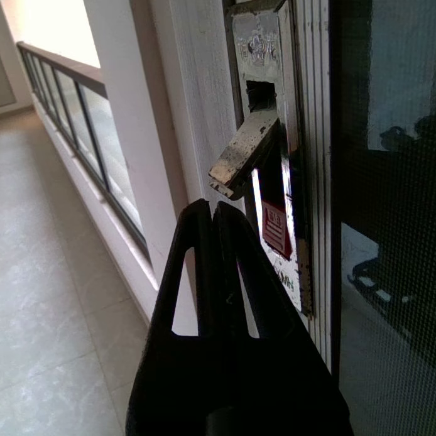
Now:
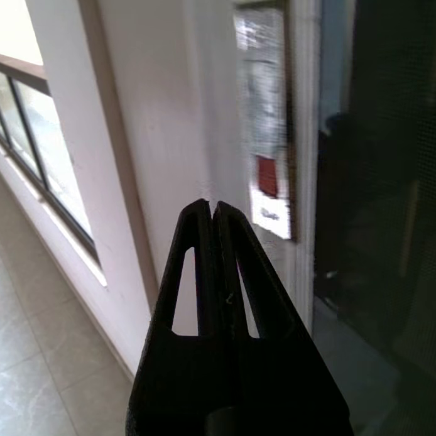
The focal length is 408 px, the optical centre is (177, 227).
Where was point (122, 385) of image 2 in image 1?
hidden
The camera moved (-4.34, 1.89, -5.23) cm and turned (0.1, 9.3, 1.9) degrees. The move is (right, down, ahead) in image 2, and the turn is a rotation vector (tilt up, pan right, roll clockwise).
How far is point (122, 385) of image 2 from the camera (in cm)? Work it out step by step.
Match in image 1: hidden, so can't triangulate
Estimated depth ≈ 165.3 cm
